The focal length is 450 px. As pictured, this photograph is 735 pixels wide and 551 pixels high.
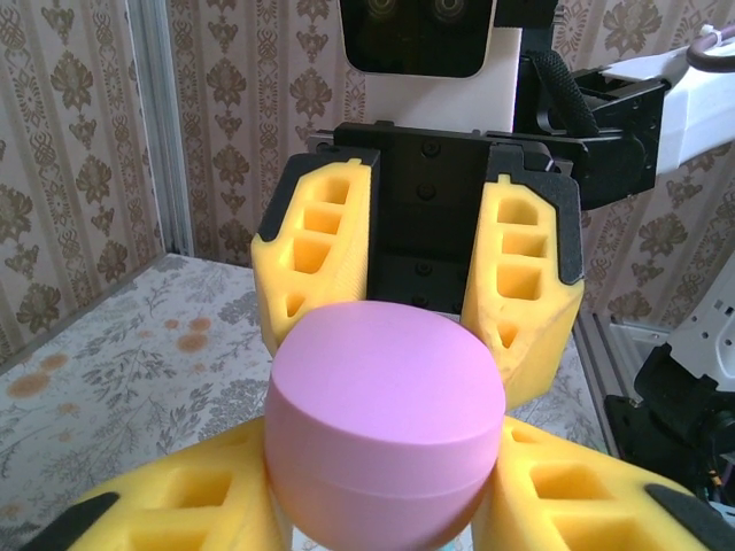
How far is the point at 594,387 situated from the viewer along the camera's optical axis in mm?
596

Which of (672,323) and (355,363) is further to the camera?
(672,323)

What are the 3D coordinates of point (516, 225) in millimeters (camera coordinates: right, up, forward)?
(37, 13, 115)

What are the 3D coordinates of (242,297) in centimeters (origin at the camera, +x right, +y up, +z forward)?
(-20.2, -3.4, 70.5)

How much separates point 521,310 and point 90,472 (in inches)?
18.92

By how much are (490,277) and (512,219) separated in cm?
2.7

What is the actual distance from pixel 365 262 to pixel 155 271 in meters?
0.715

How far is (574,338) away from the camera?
69.0cm

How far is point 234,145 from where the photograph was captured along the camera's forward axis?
2.476ft

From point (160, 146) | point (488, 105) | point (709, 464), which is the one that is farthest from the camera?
point (160, 146)

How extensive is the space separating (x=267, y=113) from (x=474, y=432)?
0.736m

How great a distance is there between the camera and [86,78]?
1.998 ft

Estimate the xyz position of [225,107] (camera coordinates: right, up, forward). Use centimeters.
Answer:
(-23.8, 27.6, 72.7)

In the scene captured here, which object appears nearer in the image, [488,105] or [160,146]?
[488,105]

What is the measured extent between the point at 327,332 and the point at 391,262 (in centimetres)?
9.0

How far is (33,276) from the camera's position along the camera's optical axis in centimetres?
58.5

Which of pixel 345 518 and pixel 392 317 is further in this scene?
pixel 392 317

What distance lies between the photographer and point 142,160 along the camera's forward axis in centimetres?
75.0

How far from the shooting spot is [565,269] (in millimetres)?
105

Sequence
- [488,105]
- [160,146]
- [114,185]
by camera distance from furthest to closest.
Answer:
[160,146], [114,185], [488,105]

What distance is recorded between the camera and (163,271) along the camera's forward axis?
29.60 inches

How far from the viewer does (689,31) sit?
1.830 feet

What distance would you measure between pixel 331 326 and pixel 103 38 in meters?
0.740
